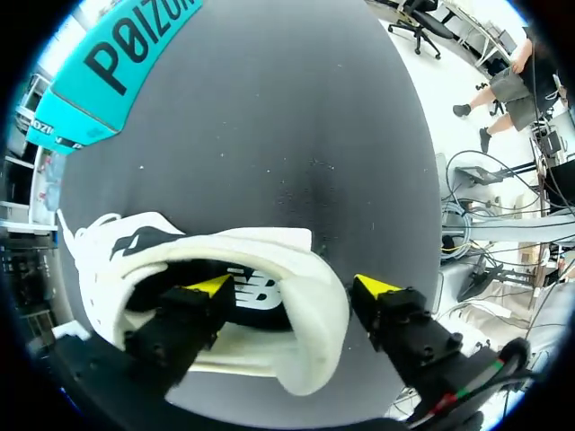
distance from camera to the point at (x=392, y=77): 18.4 cm
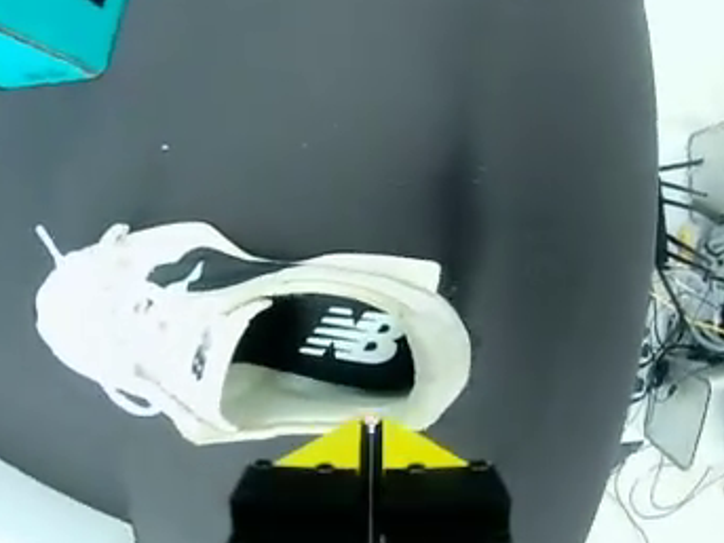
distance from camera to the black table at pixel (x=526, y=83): 26.5 cm
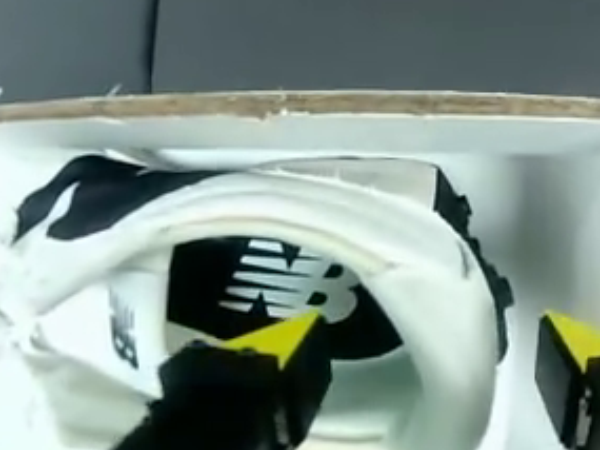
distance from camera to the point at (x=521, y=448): 17.9 cm
